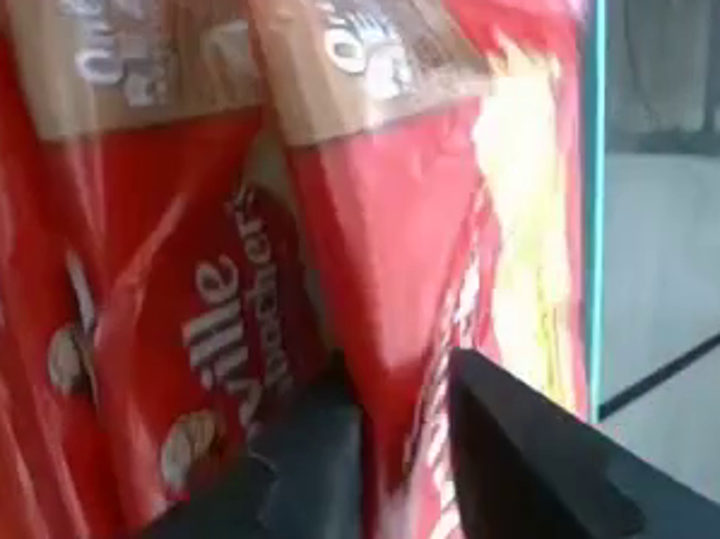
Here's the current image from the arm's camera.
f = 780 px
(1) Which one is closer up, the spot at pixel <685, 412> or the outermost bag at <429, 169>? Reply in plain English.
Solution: That's the outermost bag at <429, 169>.
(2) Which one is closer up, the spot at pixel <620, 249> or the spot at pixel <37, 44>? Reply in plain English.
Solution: That's the spot at pixel <37, 44>.
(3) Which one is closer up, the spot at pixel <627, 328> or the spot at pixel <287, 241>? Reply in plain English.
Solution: That's the spot at pixel <287, 241>.
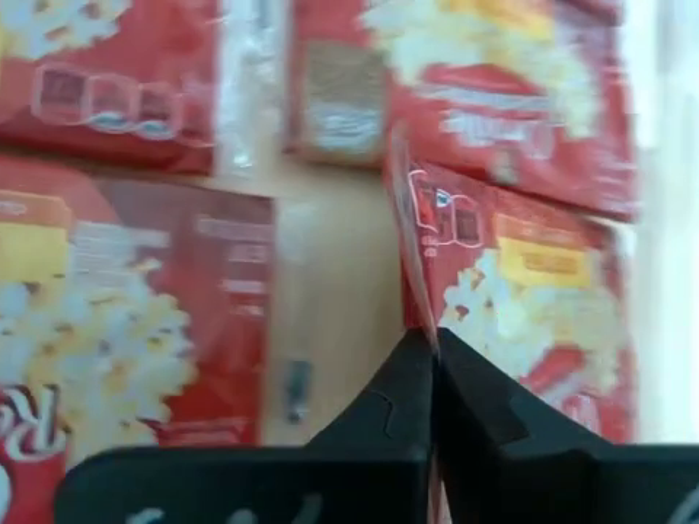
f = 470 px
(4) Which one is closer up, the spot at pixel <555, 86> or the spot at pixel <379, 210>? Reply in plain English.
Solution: That's the spot at pixel <379, 210>.
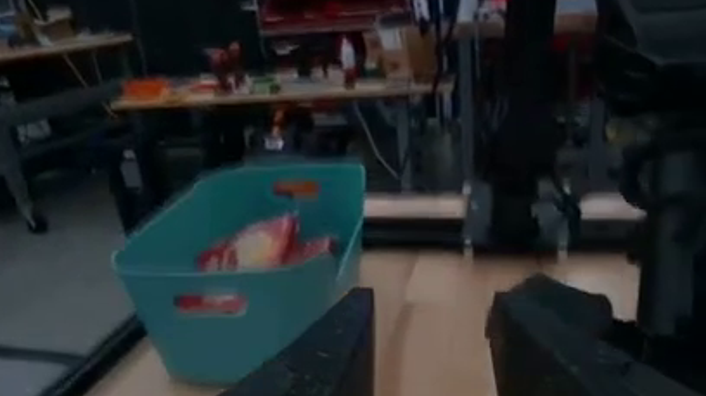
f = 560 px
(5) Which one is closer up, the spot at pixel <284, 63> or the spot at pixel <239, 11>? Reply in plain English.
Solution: That's the spot at pixel <284, 63>.
